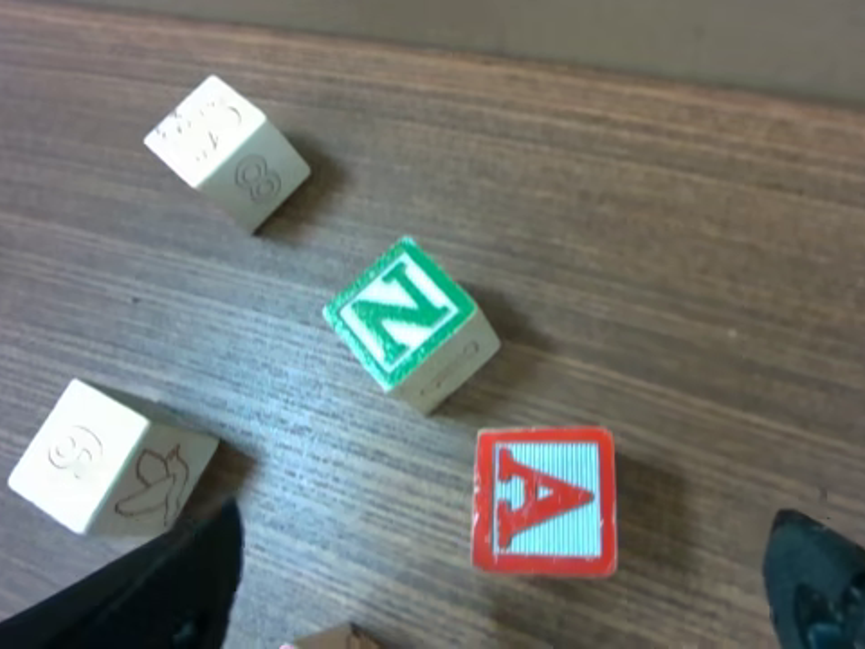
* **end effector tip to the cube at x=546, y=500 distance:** 0.028m
